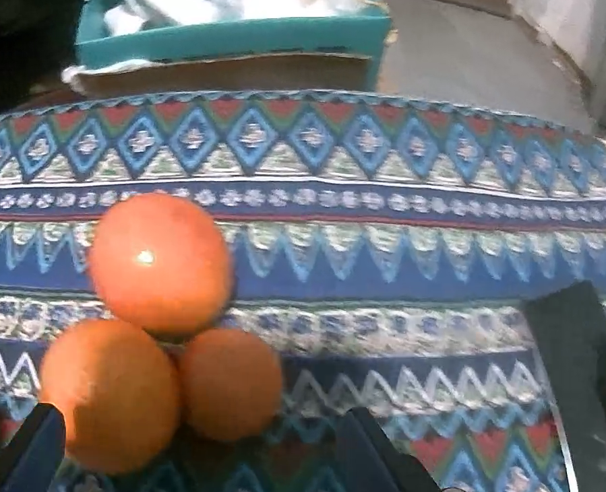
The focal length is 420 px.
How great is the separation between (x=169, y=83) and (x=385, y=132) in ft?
0.897

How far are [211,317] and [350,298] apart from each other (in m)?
0.079

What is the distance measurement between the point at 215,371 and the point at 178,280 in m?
0.038

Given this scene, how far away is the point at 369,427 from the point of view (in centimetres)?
9.9

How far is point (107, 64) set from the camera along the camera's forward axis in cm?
37.9

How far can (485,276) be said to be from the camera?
23.3 cm

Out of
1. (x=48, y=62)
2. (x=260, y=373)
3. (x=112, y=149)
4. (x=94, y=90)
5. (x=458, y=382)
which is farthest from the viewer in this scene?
(x=48, y=62)

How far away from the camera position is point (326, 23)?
0.402 meters

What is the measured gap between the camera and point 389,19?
415 mm

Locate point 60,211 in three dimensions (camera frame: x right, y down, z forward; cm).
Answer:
(-14.1, -2.4, 21.6)

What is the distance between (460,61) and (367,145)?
107.7 centimetres

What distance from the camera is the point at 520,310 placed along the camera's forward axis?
0.224 m

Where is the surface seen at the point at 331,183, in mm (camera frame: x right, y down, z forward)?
(17, -37, 244)

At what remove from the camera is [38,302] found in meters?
0.186

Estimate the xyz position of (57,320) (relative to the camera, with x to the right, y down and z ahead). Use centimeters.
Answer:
(-12.4, 3.6, 18.3)

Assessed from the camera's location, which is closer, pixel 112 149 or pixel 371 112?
pixel 112 149

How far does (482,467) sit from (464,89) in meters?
1.051

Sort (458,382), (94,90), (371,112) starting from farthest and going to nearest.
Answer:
(94,90)
(371,112)
(458,382)

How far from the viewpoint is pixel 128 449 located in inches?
4.72

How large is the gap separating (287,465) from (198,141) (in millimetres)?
187

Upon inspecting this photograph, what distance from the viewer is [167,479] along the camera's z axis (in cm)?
15.4

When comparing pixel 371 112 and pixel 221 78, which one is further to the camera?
pixel 221 78

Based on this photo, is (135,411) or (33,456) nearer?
(33,456)
